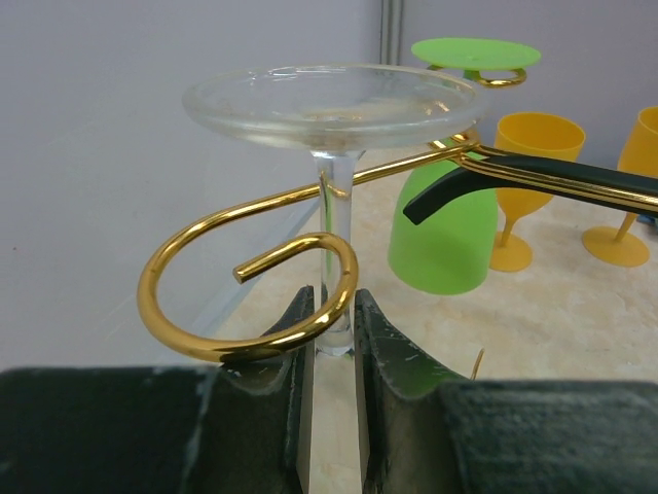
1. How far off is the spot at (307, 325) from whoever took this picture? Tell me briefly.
Somewhere near 9.3 cm.
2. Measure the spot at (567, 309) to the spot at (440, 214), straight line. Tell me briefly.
26.5 cm
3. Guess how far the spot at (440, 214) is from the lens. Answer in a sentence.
It's 27.4 cm away.
